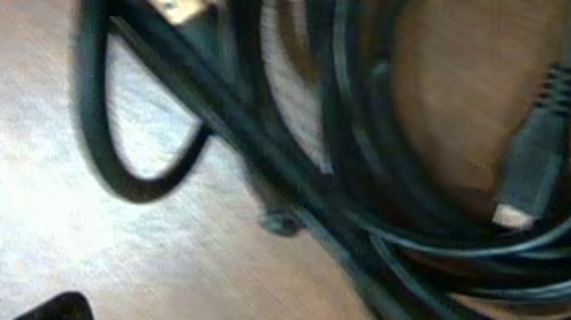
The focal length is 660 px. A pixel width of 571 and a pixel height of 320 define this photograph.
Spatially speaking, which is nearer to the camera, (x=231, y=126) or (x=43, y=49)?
(x=231, y=126)

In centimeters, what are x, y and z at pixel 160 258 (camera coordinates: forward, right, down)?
(24.8, -4.3, 3.4)

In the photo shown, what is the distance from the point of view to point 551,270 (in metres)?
0.16

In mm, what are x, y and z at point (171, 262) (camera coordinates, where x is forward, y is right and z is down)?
(246, -39, 36)

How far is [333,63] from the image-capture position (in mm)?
191

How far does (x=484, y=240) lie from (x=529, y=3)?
0.06 m

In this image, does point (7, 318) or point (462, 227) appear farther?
point (7, 318)

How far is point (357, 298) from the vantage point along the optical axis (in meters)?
0.20

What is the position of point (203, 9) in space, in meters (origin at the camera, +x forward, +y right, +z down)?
(0.223, -0.027, -0.051)

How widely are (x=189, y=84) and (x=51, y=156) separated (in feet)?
0.50

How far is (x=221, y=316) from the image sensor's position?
0.767ft

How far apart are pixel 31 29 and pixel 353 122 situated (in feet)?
0.52

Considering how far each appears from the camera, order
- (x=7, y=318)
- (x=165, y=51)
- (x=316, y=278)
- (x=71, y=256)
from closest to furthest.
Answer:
(x=165, y=51) < (x=316, y=278) < (x=71, y=256) < (x=7, y=318)

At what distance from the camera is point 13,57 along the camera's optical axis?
0.29 meters

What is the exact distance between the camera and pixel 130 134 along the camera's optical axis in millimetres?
252

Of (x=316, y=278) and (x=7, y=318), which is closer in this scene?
(x=316, y=278)

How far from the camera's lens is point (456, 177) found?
18.0 cm

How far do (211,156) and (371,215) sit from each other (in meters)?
0.07

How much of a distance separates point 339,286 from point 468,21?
89mm

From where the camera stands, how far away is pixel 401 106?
0.618 ft

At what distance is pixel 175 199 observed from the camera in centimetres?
24.2

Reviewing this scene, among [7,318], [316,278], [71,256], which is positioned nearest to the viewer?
[316,278]

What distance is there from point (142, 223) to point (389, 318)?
0.11 meters
